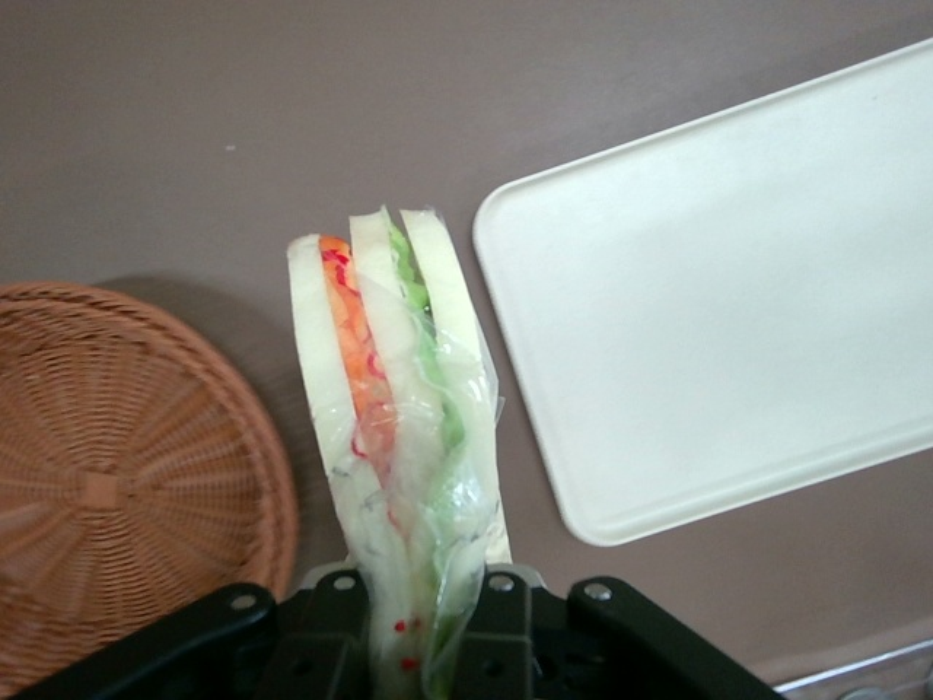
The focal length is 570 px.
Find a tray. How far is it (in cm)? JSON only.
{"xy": [729, 306], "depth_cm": 39.1}
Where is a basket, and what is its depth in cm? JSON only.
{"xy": [118, 473], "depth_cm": 39.4}
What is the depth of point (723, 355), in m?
0.396
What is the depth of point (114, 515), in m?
0.398
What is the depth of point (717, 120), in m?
0.375
